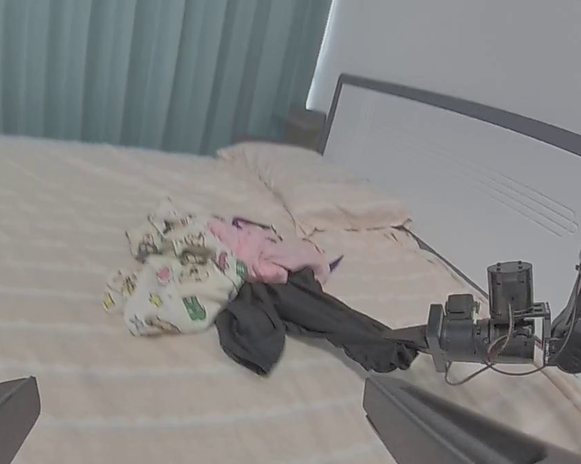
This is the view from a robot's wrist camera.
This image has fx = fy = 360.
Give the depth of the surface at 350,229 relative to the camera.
approx. 107.8 cm
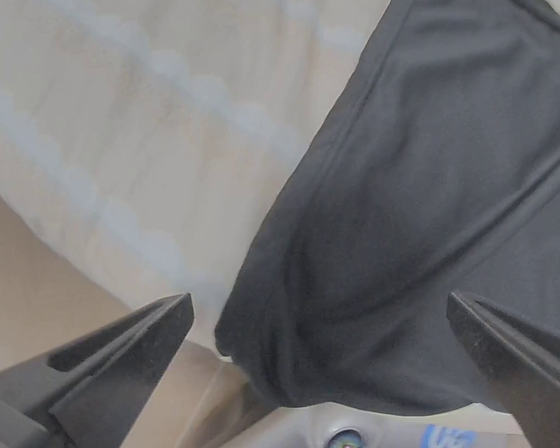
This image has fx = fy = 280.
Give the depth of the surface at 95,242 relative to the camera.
approx. 13.5 cm
